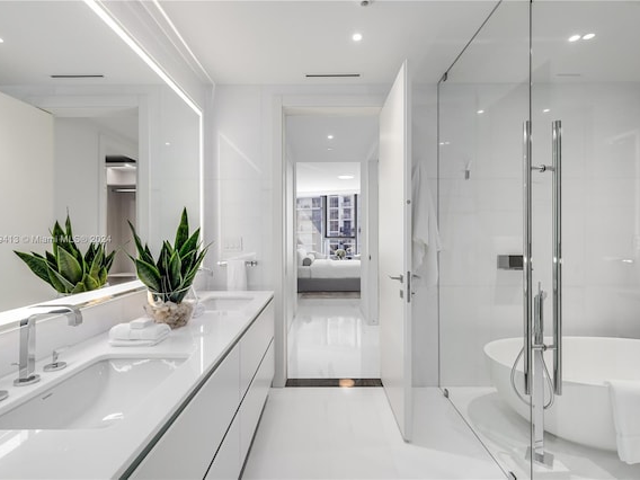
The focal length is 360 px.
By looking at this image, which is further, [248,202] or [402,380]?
[248,202]

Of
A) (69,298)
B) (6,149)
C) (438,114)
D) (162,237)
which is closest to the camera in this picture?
(6,149)

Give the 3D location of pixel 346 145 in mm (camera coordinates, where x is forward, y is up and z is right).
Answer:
(4626, 1205, 343)

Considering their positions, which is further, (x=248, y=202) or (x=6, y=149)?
(x=248, y=202)

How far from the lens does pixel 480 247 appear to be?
2.09 meters

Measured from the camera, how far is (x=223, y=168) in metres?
2.80

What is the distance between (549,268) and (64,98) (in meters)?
1.94

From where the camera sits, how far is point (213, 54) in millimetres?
2338

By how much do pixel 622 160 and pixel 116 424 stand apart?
1538 mm

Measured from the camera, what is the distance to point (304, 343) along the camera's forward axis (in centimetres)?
394

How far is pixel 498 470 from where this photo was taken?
1.80 meters

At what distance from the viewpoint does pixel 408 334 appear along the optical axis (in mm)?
2042

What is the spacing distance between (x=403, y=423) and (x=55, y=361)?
5.65 ft

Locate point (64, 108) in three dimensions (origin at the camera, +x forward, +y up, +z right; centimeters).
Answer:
(132, 47, -92)

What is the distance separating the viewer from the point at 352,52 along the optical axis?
2.28 meters

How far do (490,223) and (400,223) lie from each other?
487 mm

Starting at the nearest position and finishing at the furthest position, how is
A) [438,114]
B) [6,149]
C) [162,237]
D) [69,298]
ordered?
[6,149]
[69,298]
[162,237]
[438,114]

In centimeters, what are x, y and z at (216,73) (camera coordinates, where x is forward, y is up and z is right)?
(261, 119, -74)

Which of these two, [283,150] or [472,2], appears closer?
[472,2]

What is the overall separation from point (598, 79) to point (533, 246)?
66 centimetres

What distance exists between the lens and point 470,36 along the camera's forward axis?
2.13 m

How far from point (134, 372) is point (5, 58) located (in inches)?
41.3

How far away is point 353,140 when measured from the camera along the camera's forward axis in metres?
4.35
